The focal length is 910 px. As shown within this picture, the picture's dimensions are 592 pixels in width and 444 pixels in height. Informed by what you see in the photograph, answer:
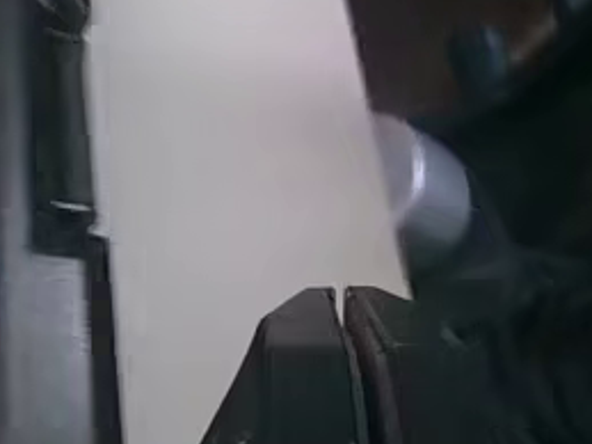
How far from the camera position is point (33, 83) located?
183mm

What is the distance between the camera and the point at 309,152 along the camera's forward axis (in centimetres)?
23.3

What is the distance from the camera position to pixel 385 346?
7.7cm

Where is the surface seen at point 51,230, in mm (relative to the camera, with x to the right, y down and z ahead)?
(-47, 2, 170)

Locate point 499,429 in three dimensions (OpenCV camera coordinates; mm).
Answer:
(15, 16, 69)

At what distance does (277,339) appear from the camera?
0.254 ft

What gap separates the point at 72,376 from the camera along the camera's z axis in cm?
15.8

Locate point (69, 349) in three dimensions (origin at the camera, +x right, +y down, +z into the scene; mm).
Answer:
(-41, 23, 161)

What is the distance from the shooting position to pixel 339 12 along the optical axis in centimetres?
27.2

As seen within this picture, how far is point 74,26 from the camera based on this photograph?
0.650ft

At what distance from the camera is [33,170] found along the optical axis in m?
0.174

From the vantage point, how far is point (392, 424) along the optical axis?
0.069 metres
